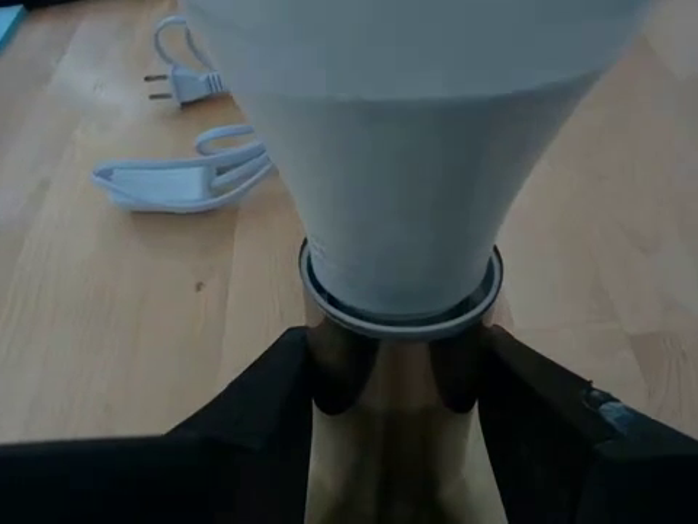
Prompt: how far away is pixel (x=240, y=274) from the camera in this shot
(in centimeters) Return JSON.
Response: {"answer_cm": 23.4}

Prompt: Compare pixel (x=636, y=47) with pixel (x=620, y=220): which one is closer to the camera? Return JSON.
Response: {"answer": "pixel (x=620, y=220)"}

Prompt: Tell me how far into the scene pixel (x=242, y=350) sits, measured from the camera. (in centimeters) Return JSON.
Response: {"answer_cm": 20.9}

Prompt: Camera distance of pixel (x=176, y=85) in centimeters? Return JSON.
Response: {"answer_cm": 31.7}

Prompt: Does the camera see pixel (x=7, y=102) at a greater distance than pixel (x=375, y=208)? Return JSON.
Response: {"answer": true}

Prompt: How much distance lies between pixel (x=242, y=350) and pixel (x=7, y=102), point to point in centimeters? Return JSON.
Response: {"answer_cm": 30.8}

